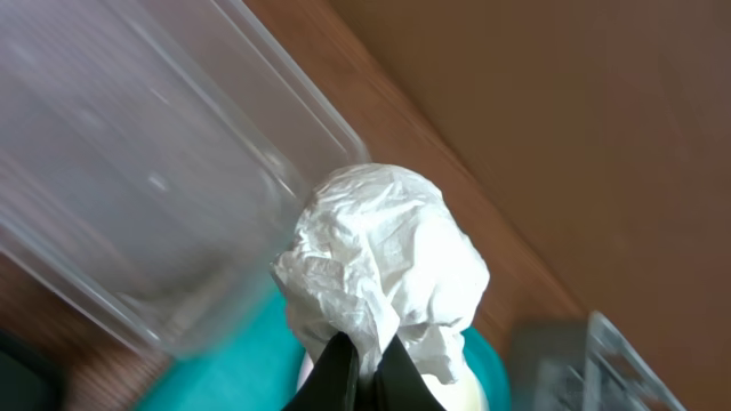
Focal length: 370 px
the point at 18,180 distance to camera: 233 millimetres
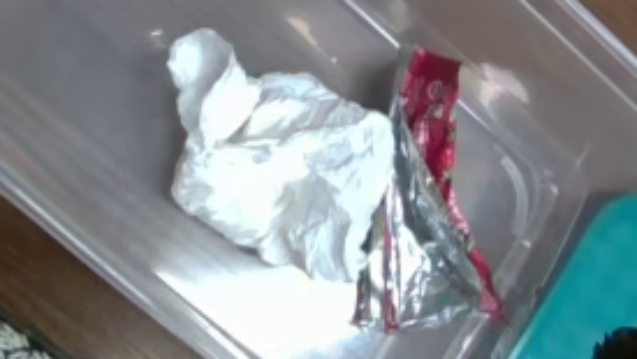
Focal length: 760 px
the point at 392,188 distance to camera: 337 millimetres
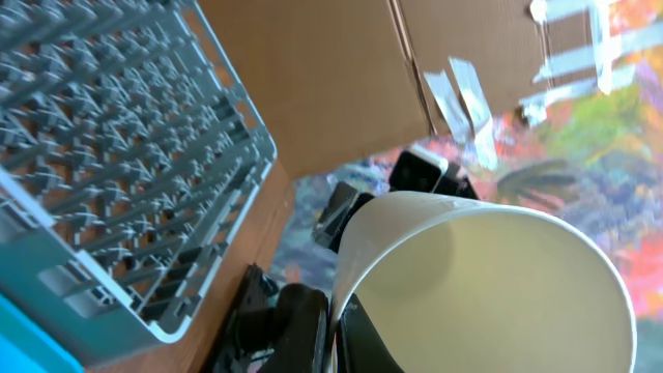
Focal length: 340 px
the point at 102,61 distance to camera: 455 millimetres
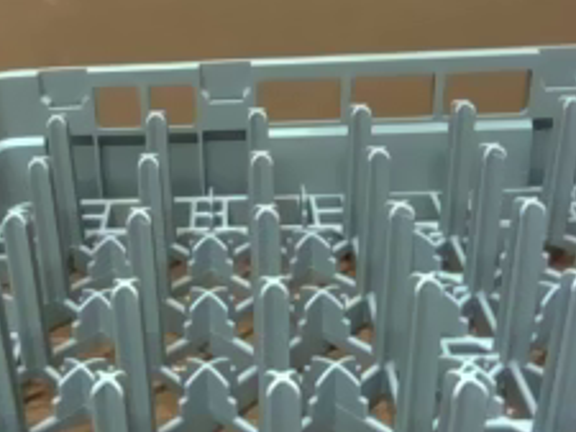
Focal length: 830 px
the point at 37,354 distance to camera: 375 millimetres
